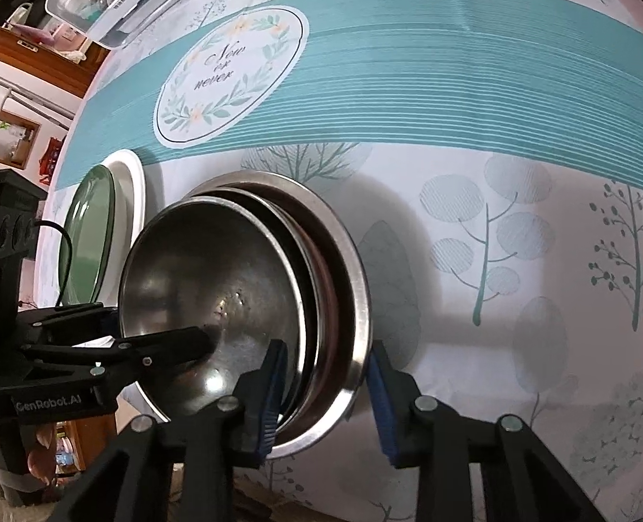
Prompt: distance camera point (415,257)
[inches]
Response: ~6.2 inches.

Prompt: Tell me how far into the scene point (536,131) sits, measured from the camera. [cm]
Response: ~13.6 centimeters.

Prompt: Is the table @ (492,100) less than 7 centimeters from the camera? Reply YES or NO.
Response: NO.

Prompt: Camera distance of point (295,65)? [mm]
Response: ~210 millimeters.

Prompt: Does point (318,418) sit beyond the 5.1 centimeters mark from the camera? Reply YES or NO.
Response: YES.

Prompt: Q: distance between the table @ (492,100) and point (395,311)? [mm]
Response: ~153 millimeters.

